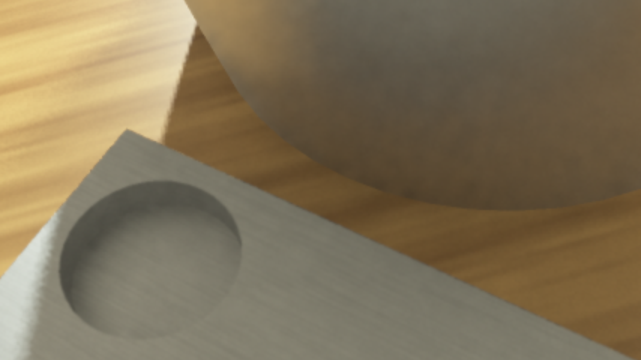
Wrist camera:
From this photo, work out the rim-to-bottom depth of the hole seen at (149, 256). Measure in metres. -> 0.008 metres
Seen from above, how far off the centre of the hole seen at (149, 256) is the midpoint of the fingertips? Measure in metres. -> 0.068 metres
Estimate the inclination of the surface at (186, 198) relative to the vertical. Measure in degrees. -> 1 deg
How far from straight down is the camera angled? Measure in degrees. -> 36 deg
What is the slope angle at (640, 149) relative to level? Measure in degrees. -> 77 deg
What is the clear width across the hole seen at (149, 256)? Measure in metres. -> 0.034 metres
